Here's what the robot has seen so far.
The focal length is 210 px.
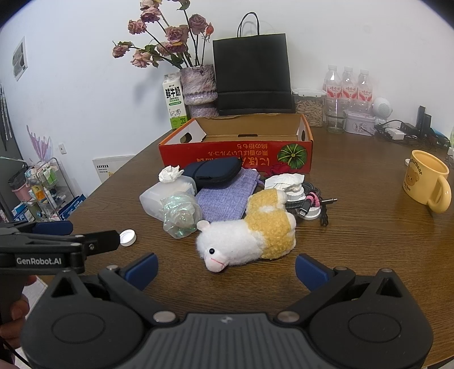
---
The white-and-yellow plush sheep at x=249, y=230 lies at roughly twenty-three centimetres from the camera.
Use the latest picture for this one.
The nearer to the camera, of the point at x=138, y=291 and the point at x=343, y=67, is the point at x=138, y=291.
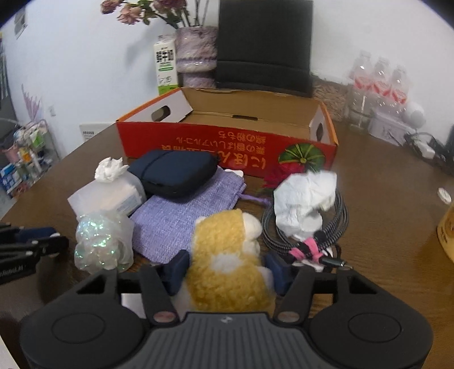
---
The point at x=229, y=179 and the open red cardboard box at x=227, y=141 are five centimetres apart.
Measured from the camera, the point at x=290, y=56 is forty-two centimetres away.
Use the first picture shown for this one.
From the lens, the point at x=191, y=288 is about twenty-four centimetres away.
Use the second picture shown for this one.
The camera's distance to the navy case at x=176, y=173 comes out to twenty-one centimetres.
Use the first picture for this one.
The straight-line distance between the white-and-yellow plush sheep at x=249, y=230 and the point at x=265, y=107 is fifty-seven centimetres.
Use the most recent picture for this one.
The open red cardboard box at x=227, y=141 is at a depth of twenty-six centimetres.
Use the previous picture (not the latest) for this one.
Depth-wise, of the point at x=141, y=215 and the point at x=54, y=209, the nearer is the point at x=141, y=215.
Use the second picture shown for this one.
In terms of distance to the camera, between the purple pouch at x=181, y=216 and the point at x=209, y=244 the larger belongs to the purple pouch at x=181, y=216.
